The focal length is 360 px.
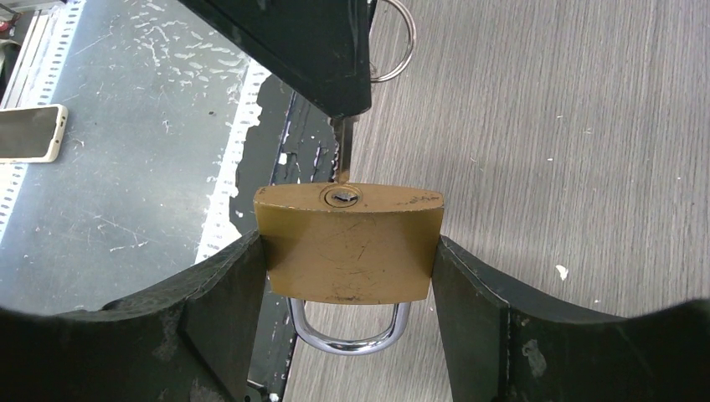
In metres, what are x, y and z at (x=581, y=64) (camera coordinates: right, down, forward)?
(0.174, -0.107, 0.278)

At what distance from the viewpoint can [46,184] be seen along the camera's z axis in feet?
1.55

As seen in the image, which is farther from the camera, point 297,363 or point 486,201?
point 297,363

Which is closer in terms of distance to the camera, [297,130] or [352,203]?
[352,203]

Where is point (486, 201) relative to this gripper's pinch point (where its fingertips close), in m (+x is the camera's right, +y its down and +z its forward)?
(0.104, -0.017, 0.132)

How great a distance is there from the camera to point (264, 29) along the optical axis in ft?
0.27

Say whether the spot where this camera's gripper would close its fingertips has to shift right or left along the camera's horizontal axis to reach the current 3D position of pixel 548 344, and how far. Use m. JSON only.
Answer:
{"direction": "right", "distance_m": 0.036}

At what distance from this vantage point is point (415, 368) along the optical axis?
27.6cm

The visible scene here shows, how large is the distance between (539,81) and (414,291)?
0.23m

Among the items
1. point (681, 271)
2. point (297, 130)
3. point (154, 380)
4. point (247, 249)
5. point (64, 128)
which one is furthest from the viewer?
point (64, 128)

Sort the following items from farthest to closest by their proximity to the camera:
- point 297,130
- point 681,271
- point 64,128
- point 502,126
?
point 64,128
point 297,130
point 502,126
point 681,271

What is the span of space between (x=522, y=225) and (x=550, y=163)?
0.170ft

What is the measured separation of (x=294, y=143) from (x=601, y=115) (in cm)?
25.8

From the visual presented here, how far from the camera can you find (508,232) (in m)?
0.27

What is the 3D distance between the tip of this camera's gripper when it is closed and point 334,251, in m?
0.02

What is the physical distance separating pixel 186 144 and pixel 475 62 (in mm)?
310

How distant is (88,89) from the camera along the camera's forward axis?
19.06 inches

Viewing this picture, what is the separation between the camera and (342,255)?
134 mm

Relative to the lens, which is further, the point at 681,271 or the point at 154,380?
the point at 681,271

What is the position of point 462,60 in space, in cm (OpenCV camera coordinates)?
(9.1, -12.2, 31.2)

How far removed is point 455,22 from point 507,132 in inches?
4.55

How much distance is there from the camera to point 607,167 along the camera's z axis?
0.26 m

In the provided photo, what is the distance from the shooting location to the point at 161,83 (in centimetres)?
43.5

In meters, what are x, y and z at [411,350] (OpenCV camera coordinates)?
(0.042, 0.115, 0.279)

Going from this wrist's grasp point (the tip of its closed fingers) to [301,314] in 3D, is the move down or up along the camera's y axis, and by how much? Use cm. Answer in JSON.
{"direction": "down", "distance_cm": 3.4}

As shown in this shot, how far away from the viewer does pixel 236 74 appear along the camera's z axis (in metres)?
0.40

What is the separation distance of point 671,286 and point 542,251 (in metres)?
0.08
